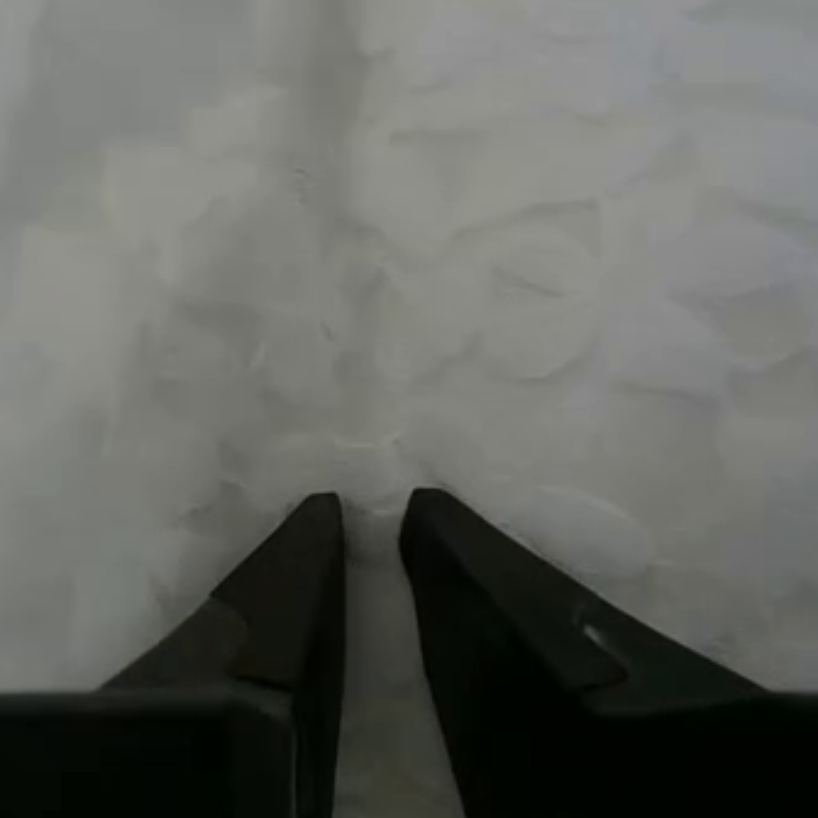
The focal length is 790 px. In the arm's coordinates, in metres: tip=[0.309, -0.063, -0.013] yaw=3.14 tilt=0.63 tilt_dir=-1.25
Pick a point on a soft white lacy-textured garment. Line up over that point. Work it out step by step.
Soft white lacy-textured garment: pixel (96, 247)
Spot straight below the gripper: (375, 536)
Gap right in the picture: about -0.039 m
Gap up in the picture: about 0.043 m
Picture right, in the arm's axes = (cos(yaw), sin(yaw)) = (cos(3.14), sin(3.14)) = (-1.000, 0.002)
Picture up, in the arm's axes = (-sin(yaw), cos(yaw)) = (-0.002, -1.000)
Move = gap right * picture right + gap up * picture up = -0.039 * (-1.000, 0.002) + 0.043 * (-0.002, -1.000) = (0.039, -0.043) m
Goal = tip + move = (0.309, -0.063) + (0.039, -0.043) = (0.348, -0.106) m
Distance to move = sqrt(0.039^2 + (-0.043)^2) = 0.058 m
Lined up before moving (within 0.02 m)? 0.058 >= 0.02, so no
